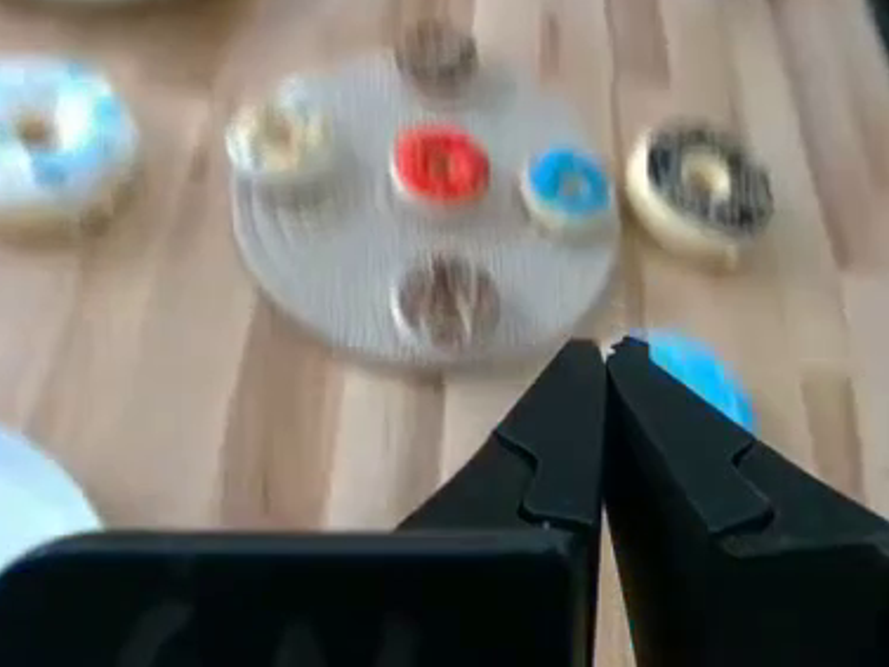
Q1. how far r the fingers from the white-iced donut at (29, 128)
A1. Distance is 33.7 centimeters.

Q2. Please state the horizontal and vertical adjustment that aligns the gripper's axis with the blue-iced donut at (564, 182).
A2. Shift 0.1 centimeters right and 5.0 centimeters down.

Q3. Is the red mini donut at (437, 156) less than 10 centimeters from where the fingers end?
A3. Nope.

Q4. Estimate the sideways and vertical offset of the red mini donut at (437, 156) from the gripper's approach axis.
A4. Shift 6.4 centimeters left and 3.4 centimeters down.

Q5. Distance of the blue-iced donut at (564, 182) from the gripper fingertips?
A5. I'd put it at 30.2 centimeters.

